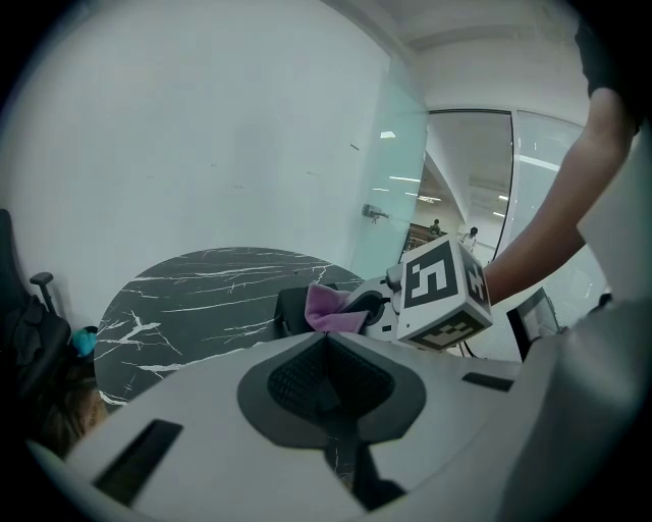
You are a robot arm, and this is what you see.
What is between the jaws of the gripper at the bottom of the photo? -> Nothing that can be seen
How far off is the surface at <444, 325> from whoever took this picture? No need to be exact. -> Depth: 91 mm.
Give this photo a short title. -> Gripper view of a marbled table
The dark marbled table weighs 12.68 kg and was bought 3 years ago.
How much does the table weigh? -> The table weighs 12.68 kg.
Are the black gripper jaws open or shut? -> Open
Measured from the camera, is the surface at <447, 326> farther than the point at <293, 309>? -> no
